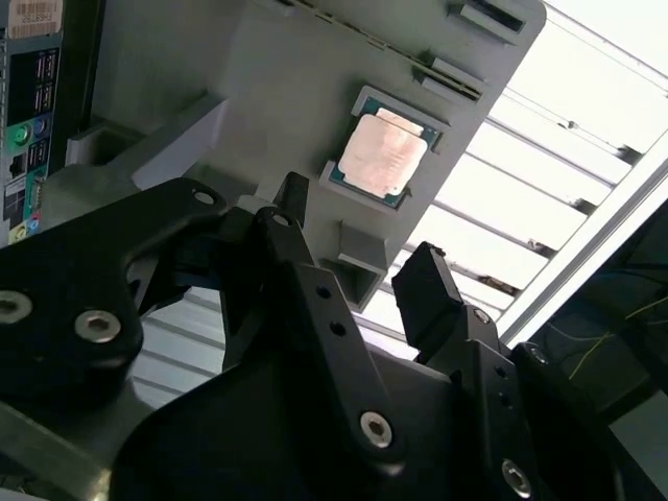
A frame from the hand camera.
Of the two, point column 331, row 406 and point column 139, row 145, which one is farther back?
point column 139, row 145
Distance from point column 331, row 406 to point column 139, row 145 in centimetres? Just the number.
14.3
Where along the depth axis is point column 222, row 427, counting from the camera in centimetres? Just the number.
6.1
